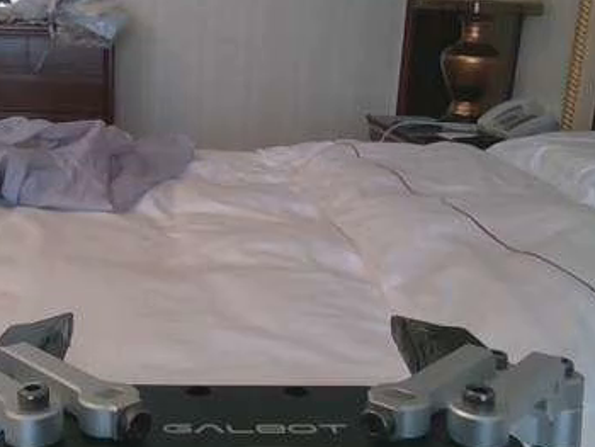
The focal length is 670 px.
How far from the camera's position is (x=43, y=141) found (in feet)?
4.101

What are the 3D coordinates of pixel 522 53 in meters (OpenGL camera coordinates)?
(0.833, 0.640, -2.590)

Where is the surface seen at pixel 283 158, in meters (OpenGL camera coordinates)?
(-0.039, 0.165, -1.703)

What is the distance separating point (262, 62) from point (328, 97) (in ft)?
1.396

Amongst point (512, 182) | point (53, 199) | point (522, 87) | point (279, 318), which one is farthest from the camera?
point (522, 87)

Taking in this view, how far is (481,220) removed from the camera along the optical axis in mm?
1021

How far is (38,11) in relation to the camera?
9.436 feet

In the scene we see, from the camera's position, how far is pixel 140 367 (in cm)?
65.0

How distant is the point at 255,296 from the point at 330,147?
88.5cm

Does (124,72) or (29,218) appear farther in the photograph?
(124,72)

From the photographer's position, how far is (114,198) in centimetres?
115.4

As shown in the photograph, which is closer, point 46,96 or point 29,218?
point 29,218

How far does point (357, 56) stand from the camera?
3.702 metres

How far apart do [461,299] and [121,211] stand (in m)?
0.620

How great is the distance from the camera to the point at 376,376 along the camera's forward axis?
26.44 inches

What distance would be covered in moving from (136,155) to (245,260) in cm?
56.9

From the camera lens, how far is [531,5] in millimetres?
2321

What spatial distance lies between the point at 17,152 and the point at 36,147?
11.6 cm

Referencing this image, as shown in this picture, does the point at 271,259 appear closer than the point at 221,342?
No

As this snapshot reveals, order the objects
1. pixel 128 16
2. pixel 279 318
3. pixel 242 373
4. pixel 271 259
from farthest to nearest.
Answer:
1. pixel 128 16
2. pixel 271 259
3. pixel 279 318
4. pixel 242 373

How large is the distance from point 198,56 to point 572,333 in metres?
3.113

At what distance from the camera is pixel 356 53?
3.694m

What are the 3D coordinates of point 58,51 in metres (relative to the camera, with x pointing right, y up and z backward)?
(-1.090, 0.786, -2.896)
